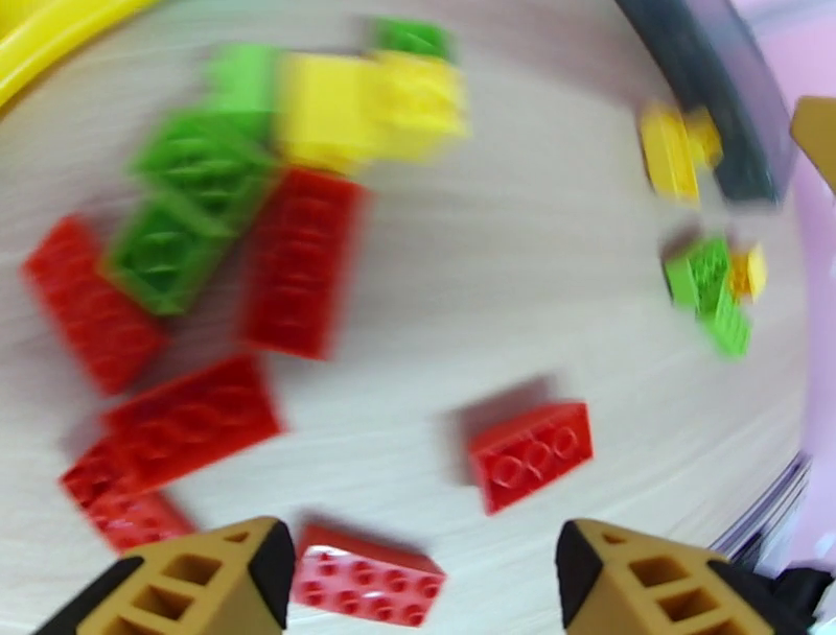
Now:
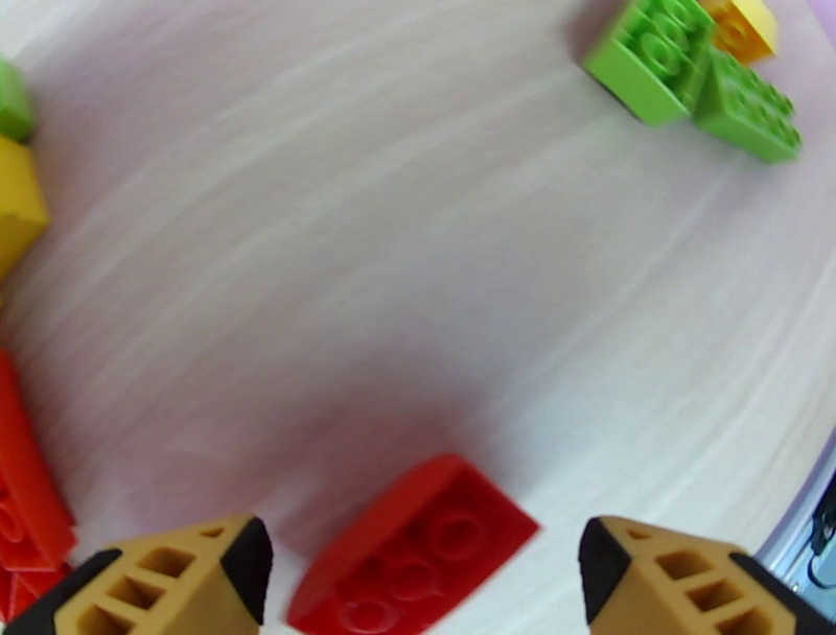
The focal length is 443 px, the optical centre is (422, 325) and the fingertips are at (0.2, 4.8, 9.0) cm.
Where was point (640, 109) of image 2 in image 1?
[678, 295]
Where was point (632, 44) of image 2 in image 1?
[691, 261]
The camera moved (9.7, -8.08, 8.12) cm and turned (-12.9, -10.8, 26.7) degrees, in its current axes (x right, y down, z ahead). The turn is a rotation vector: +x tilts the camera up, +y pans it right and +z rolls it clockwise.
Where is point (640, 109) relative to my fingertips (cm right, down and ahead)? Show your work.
Match in image 1: (678, 295)
Lens distortion: too large to triangulate
Depth by eye ≈ 11.3 cm
Right of the camera ≈ 6.9 cm
Down from the camera ≈ -6.8 cm
Offset = (right, down, depth) − fingertips = (6.9, -6.8, 11.3) − (0.2, 4.8, 9.0) = (6.7, -11.6, 2.3) cm
Would the fingertips close on that exact spot? no
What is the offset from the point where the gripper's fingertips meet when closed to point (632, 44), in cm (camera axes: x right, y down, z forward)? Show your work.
Match in image 1: (691, 261)
Lens distortion: too large to triangulate
Depth by eye ≈ 10.1 cm
Right of the camera ≈ 6.5 cm
Down from the camera ≈ -8.7 cm
Offset = (right, down, depth) − fingertips = (6.5, -8.7, 10.1) − (0.2, 4.8, 9.0) = (6.3, -13.5, 1.1) cm
Would the fingertips close on that exact spot? no
